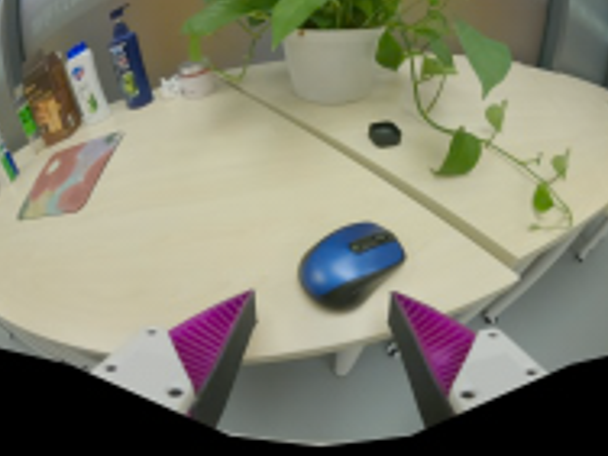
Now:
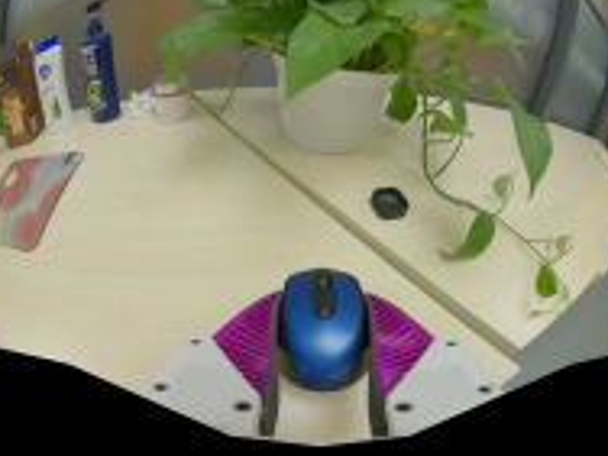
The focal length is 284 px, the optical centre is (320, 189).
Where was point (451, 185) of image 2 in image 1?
[445, 119]
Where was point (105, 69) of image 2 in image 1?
[134, 63]
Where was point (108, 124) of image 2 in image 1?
[142, 108]
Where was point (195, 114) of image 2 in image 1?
[219, 88]
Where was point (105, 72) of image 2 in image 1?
[135, 65]
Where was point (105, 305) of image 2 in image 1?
[147, 232]
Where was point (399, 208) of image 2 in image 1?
[393, 137]
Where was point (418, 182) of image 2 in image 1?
[414, 118]
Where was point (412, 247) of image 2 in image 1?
[405, 167]
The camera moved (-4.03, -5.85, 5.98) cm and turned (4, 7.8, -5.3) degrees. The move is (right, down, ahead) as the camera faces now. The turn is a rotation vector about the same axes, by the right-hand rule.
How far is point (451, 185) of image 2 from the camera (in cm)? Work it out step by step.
Same point in image 1: (445, 119)
Lens distortion: too large to triangulate
Estimated depth ~ 39.1 cm
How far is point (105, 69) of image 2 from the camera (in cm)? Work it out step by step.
Same point in image 1: (134, 63)
Lens distortion: too large to triangulate
Estimated depth ~ 34.5 cm
